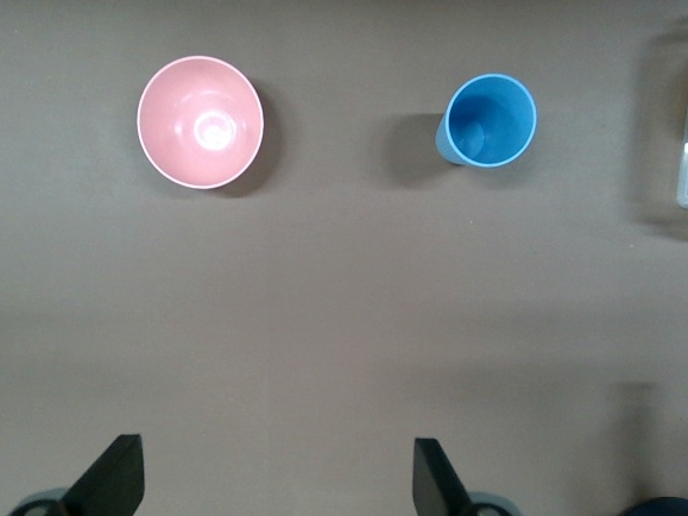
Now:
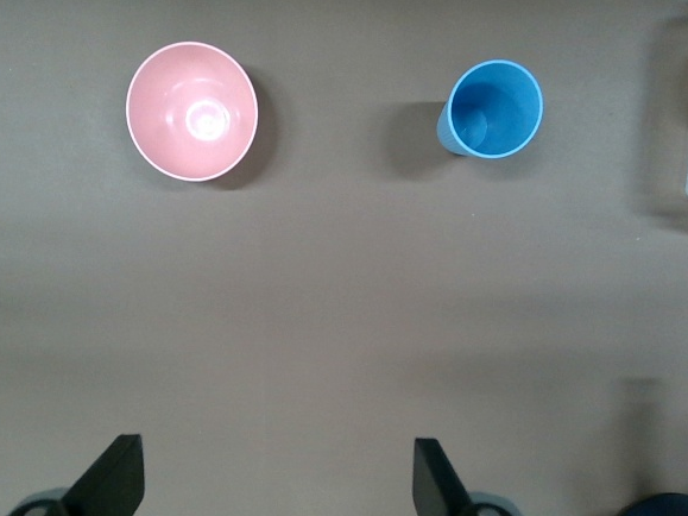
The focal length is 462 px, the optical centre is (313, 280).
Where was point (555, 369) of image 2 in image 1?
[552, 373]
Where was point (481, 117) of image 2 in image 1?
[478, 128]
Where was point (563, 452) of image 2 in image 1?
[561, 455]
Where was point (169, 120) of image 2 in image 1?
[178, 130]
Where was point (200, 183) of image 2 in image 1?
[207, 191]
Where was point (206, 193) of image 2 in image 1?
[212, 200]
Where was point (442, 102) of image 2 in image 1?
[440, 114]
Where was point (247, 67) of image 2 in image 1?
[254, 79]
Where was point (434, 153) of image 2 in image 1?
[433, 163]
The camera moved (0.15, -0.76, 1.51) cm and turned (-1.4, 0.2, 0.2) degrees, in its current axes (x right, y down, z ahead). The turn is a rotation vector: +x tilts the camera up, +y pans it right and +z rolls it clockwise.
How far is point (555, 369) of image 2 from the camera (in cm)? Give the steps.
Same point in image 1: (552, 373)
Lens distortion: small
Without the rotation = (552, 373) rotated by (1.4, -0.2, -0.2) degrees = (549, 360)
Shift in y = 360 - 369 = -9 px, too small to triangulate
Estimated depth ~ 54.3 cm
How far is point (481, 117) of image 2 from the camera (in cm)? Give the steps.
Same point in image 1: (478, 128)
Lens distortion: small
Without the rotation = (478, 128) rotated by (1.4, -0.2, -0.2) degrees = (477, 115)
Shift in x = 477 - 481 = -4 px, too small to triangulate
Estimated depth ~ 49.8 cm
